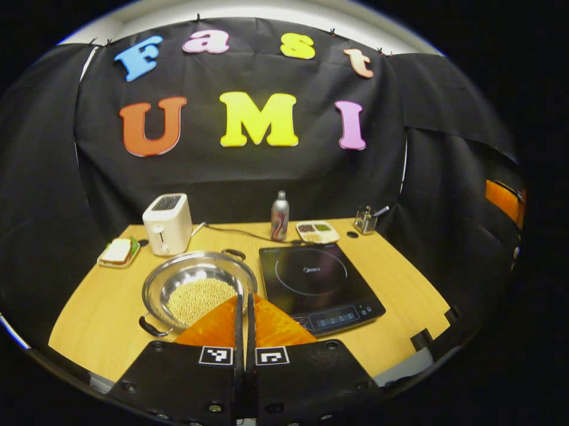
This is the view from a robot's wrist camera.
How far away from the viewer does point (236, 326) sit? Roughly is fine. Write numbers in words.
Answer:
Eighty-eight millimetres.
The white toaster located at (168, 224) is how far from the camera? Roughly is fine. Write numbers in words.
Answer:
Four hundred eighty-two millimetres.
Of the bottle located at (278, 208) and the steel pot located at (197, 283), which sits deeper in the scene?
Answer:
The bottle.
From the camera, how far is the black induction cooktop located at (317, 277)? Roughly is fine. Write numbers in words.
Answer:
Four hundred seventeen millimetres.
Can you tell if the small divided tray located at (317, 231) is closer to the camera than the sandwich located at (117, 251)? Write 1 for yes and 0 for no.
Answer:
0
